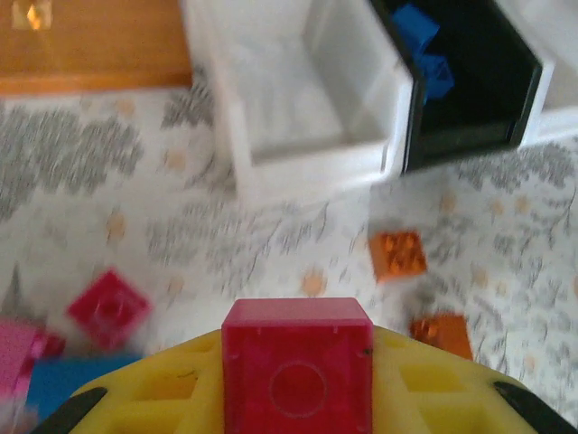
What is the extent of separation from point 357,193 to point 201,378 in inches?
8.91

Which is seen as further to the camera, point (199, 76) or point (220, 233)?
point (199, 76)

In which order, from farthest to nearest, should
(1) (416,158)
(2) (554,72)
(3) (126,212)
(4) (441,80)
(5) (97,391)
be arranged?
(2) (554,72)
(4) (441,80)
(1) (416,158)
(3) (126,212)
(5) (97,391)

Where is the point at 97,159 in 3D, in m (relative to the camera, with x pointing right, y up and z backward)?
(-0.135, 0.040, -0.243)

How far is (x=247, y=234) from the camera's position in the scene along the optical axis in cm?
24.5

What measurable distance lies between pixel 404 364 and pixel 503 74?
0.977ft

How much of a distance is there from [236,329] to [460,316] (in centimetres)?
19.5

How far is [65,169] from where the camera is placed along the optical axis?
235 mm

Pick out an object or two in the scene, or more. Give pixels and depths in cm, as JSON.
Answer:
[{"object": "magenta brick", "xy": [297, 363], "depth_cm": 7.1}]

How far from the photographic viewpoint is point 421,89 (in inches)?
8.99

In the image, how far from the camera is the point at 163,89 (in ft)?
0.905

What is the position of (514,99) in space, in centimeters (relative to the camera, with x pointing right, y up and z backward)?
(17.8, 9.5, -27.9)

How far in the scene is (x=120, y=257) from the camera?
221 mm

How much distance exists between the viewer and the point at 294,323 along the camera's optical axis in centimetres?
7.1

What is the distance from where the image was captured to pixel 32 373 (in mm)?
163

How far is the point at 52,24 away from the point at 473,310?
0.376 meters

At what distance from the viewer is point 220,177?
257mm

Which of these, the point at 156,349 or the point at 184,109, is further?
the point at 184,109
